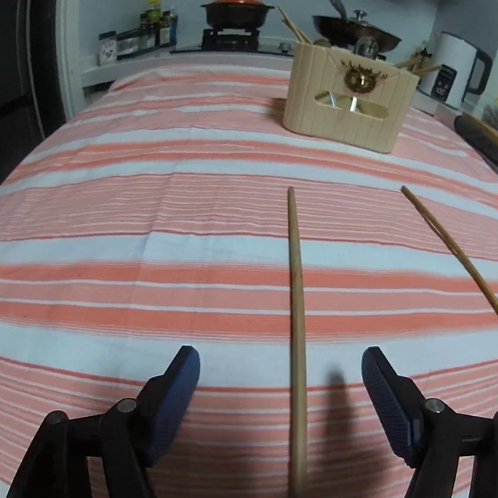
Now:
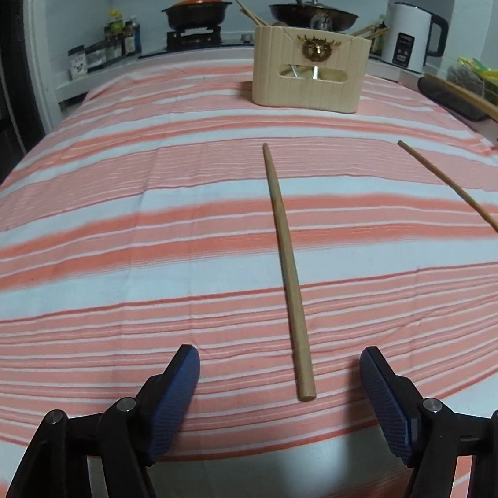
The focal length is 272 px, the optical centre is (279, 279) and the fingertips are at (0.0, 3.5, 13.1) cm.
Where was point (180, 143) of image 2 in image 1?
[197, 171]
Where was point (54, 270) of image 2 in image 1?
[46, 313]
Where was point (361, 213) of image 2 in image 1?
[384, 296]
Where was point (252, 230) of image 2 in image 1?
[263, 310]
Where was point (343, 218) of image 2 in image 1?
[364, 302]
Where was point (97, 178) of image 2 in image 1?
[101, 199]
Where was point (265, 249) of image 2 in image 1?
[275, 338]
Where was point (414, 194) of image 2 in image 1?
[440, 271]
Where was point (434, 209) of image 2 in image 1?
[454, 292]
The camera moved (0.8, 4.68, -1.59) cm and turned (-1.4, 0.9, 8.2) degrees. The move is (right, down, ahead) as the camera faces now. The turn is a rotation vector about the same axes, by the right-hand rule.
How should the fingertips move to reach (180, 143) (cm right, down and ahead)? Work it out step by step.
Match in image 1: (197, 171)
Lens distortion: too large to triangulate
Depth ≈ 24.4 cm
Right of the camera ≈ -10.2 cm
Down from the camera ≈ -14.1 cm
Offset = (right, down, depth) − fingertips = (-10.2, -14.1, 24.4) − (0.0, 3.5, 13.1) = (-10.2, -17.6, 11.3) cm
Would the fingertips close on that exact spot? no
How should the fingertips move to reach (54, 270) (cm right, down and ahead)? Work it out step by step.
Match in image 1: (46, 313)
Lens distortion: too large to triangulate
Depth ≈ 14.2 cm
Right of the camera ≈ -15.7 cm
Down from the camera ≈ -0.6 cm
Offset = (right, down, depth) − fingertips = (-15.7, -0.6, 14.2) − (0.0, 3.5, 13.1) = (-15.7, -4.1, 1.1) cm
Would the fingertips close on that exact spot? no
